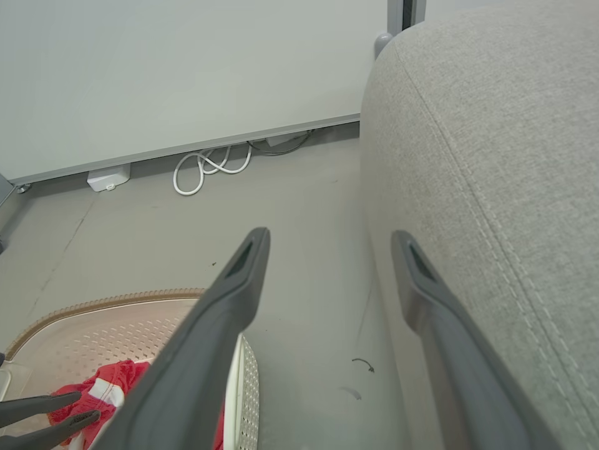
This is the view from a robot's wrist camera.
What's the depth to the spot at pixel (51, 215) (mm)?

About 791 millimeters

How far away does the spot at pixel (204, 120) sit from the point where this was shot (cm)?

About 69.6 centimeters

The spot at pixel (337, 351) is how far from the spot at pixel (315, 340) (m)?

About 0.038 meters

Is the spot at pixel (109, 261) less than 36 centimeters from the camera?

No

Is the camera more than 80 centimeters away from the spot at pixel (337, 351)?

No

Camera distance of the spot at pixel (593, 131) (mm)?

About 141 millimeters

